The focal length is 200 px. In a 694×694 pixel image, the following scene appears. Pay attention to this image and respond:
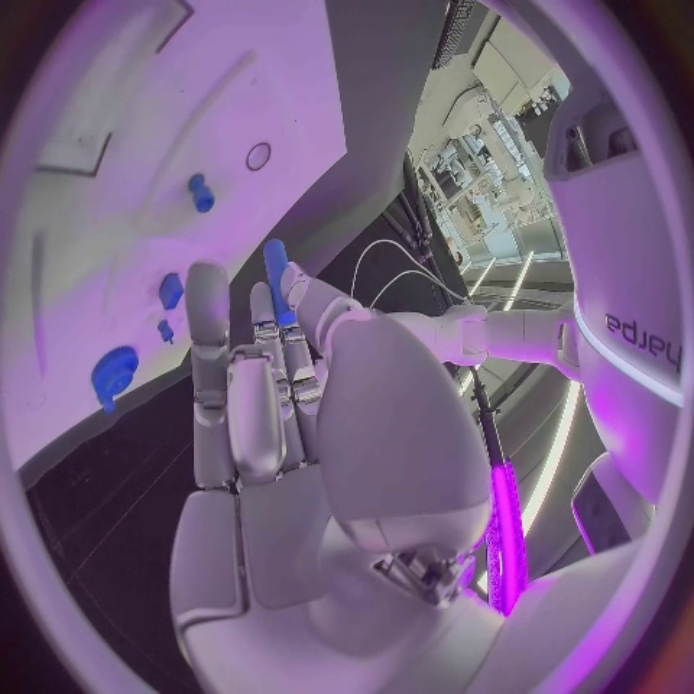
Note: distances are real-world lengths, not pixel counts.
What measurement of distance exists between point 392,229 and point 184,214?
2.062ft

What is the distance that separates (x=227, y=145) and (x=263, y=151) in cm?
3.5

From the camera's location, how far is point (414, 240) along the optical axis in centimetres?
60.7

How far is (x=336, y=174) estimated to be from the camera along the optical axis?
22.8 centimetres

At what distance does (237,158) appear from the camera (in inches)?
4.19

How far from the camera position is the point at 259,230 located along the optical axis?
8.18 inches

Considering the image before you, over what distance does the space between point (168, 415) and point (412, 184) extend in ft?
3.742

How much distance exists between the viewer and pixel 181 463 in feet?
1.939

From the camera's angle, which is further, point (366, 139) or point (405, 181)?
point (405, 181)

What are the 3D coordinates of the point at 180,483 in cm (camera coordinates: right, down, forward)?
(-64.3, 44.0, 55.2)

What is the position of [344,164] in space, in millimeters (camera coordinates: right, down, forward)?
(6, -198, 221)

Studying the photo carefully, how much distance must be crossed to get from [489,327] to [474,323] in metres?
0.036

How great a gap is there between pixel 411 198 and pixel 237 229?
1.981 ft

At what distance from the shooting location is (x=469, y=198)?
237.0 centimetres

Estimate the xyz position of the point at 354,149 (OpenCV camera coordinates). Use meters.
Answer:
(0.019, -0.206, 0.205)

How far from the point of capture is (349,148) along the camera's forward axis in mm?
195

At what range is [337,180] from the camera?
0.243 m

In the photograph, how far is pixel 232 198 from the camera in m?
0.134

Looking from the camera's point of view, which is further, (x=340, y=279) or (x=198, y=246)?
(x=340, y=279)

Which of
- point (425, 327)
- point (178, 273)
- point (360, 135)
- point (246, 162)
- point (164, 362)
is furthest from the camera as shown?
point (425, 327)

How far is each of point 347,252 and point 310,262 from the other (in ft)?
0.663

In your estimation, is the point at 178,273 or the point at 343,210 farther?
the point at 343,210

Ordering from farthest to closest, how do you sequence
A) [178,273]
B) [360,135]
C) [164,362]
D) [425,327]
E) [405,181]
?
[405,181] > [425,327] > [164,362] > [360,135] > [178,273]
